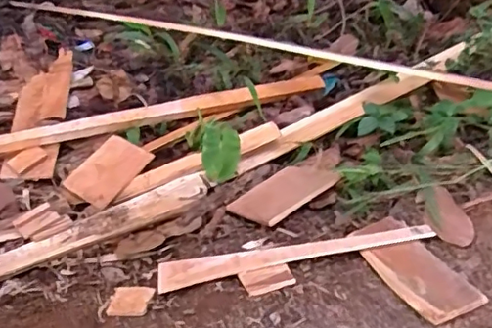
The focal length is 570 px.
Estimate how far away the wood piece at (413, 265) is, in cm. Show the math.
Opposite edges: (364, 228), (463, 315)
Real size ≈ 18.5 cm
Size in the image = √((463 - 364)² + (315 - 228)²) = 132 px
Distance from the camera = focal length × real size / size in the image = 570 × 18.5 / 132 = 79.9 cm
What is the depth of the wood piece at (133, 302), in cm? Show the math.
Opposite edges: (105, 314), (155, 290)
Real size ≈ 8.1 cm
Size in the image = √((155 - 105)² + (314 - 290)²) = 55 px
Distance from the camera = focal length × real size / size in the image = 570 × 8.1 / 55 = 83.9 cm
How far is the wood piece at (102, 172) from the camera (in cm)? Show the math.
Opposite edges: (134, 144), (79, 199)
Real size ≈ 14.8 cm
Size in the image = √((134 - 79)² + (199 - 144)²) = 78 px
Distance from the camera = focal length × real size / size in the image = 570 × 14.8 / 78 = 108.2 cm
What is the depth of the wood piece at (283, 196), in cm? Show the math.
Opposite edges: (226, 209), (340, 176)
Real size ≈ 20.0 cm
Size in the image = √((340 - 226)² + (209 - 176)²) = 119 px
Distance from the camera = focal length × real size / size in the image = 570 × 20.0 / 119 = 95.8 cm
